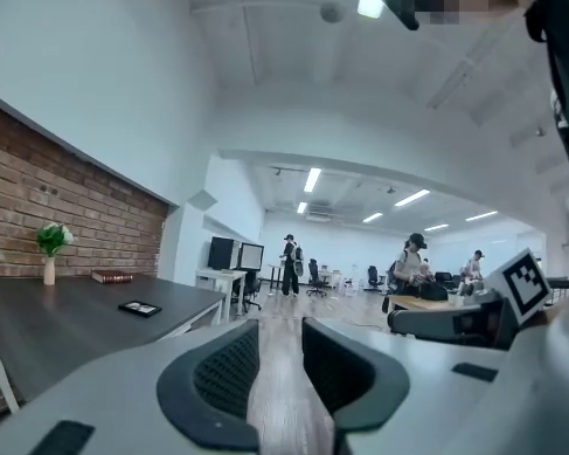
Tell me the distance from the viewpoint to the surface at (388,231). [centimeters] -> 515.7 cm or so.
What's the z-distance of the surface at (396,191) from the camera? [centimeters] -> About 389.4 cm.
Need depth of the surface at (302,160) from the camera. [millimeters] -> I'd say 1917 mm.
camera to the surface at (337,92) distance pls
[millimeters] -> I'd say 1913 mm.
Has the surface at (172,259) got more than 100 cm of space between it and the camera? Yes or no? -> Yes
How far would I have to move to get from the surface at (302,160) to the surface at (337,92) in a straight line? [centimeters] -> approx 107.8 cm
